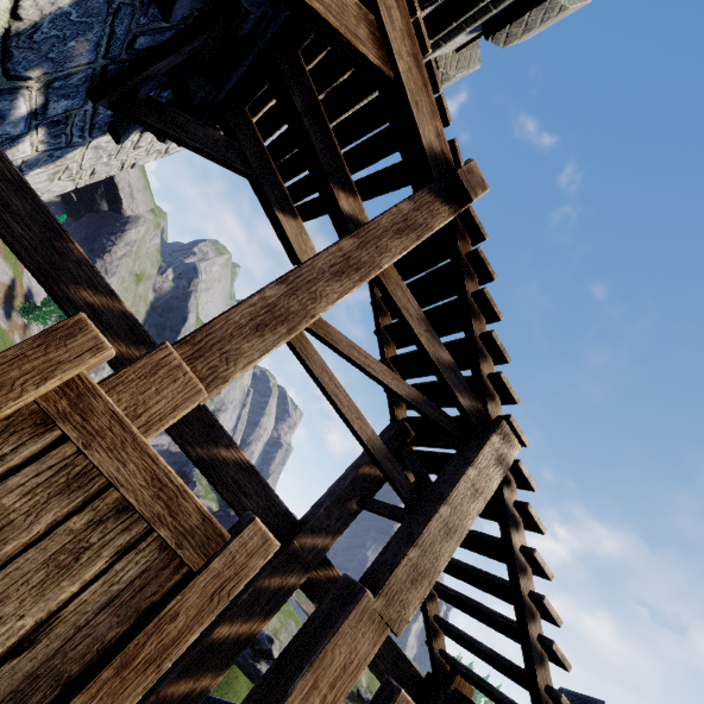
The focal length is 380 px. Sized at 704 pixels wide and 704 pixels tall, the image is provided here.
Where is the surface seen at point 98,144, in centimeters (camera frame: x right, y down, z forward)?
(-357, -292, 548)

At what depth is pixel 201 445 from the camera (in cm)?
341

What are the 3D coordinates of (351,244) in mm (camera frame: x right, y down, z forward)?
(0, -785, 2802)

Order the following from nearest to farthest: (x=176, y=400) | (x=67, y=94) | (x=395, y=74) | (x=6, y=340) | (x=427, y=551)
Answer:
(x=176, y=400)
(x=427, y=551)
(x=395, y=74)
(x=67, y=94)
(x=6, y=340)

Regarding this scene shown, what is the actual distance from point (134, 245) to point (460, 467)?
303ft

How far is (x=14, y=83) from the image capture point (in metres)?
3.31

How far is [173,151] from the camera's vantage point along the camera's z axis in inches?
305

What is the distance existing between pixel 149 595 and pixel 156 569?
8 centimetres

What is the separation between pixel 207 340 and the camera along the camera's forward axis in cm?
219

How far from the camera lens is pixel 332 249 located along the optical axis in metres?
2.71

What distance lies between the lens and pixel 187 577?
52.6 inches

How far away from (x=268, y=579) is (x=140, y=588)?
2568 mm

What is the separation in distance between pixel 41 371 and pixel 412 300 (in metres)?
2.53

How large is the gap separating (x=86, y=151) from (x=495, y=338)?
6.12m

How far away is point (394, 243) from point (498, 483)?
216 centimetres

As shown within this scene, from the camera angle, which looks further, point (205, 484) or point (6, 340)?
point (205, 484)

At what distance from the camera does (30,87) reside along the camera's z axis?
3455mm

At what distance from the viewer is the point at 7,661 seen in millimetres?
1084

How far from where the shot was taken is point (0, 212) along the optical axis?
9.27 ft

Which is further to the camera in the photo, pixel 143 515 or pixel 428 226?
pixel 428 226

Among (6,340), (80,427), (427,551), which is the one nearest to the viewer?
(80,427)

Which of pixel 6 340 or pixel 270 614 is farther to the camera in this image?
pixel 6 340

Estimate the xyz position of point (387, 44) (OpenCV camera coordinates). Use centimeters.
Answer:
(28, -238, 300)
